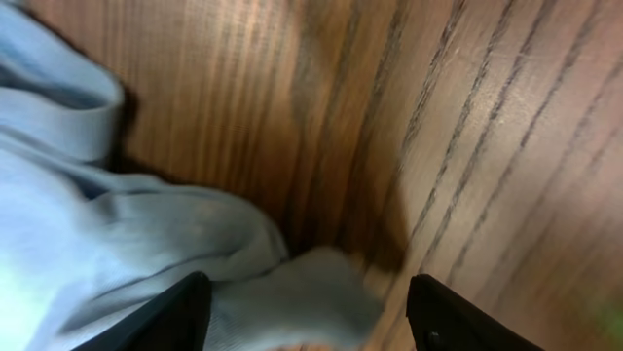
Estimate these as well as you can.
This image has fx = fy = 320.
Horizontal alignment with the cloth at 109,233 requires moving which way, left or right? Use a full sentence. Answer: The side of the gripper that the cloth at 109,233 is on is the left.
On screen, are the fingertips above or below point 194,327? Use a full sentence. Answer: The fingertips appear above point 194,327 in the frame.
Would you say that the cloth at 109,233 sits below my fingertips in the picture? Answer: No.
